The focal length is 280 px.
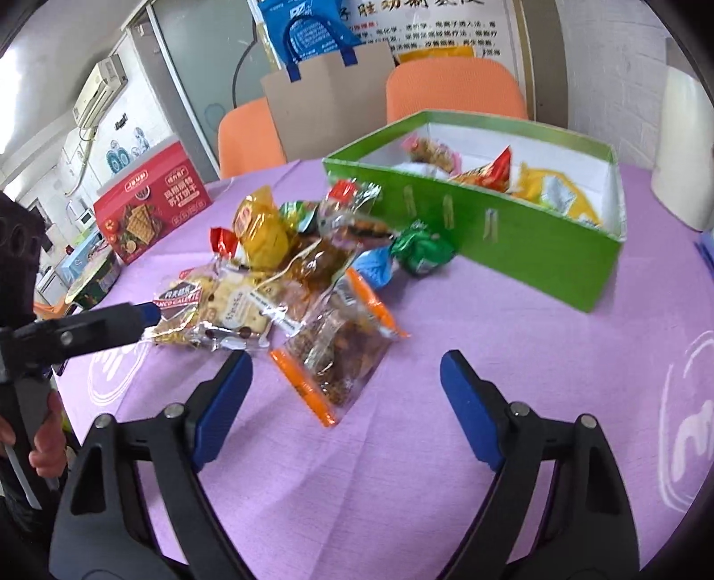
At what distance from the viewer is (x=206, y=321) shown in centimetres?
19.8

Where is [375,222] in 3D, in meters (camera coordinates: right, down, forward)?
(0.028, -0.052, 0.240)

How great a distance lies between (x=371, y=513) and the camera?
10.6 cm

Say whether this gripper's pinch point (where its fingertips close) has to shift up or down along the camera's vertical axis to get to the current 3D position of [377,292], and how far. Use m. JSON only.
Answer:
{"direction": "up", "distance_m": 0.028}

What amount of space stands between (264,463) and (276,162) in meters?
0.964

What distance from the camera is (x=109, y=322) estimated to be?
0.085 m

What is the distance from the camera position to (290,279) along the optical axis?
22.8 cm

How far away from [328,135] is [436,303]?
0.752 meters

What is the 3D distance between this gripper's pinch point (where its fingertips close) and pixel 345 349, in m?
0.025

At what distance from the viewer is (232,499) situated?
0.403 feet

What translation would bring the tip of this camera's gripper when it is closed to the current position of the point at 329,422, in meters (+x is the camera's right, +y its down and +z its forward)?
(-0.010, 0.048, 0.019)

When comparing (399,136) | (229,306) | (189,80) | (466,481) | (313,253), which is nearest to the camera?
(466,481)

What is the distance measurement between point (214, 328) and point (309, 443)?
0.113 meters

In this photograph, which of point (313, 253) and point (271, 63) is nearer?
point (313, 253)

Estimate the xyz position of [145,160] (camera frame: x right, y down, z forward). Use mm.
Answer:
(-392, -239, 399)

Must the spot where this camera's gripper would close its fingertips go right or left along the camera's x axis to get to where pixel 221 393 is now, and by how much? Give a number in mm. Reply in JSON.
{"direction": "left", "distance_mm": 42}

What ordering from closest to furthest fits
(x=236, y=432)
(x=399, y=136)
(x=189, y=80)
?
1. (x=236, y=432)
2. (x=399, y=136)
3. (x=189, y=80)

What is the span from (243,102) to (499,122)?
121.3cm

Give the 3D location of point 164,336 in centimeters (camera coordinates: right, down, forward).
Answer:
(-16.8, 5.2, 21.3)

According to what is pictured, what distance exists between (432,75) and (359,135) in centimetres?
30.3

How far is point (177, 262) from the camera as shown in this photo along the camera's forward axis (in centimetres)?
35.5

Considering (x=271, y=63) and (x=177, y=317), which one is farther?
(x=271, y=63)

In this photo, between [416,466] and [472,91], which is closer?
[416,466]

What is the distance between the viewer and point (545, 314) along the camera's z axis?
0.154m

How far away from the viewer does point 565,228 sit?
12.2 cm

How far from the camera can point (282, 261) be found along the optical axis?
9.62 inches

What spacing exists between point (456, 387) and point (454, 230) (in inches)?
5.55
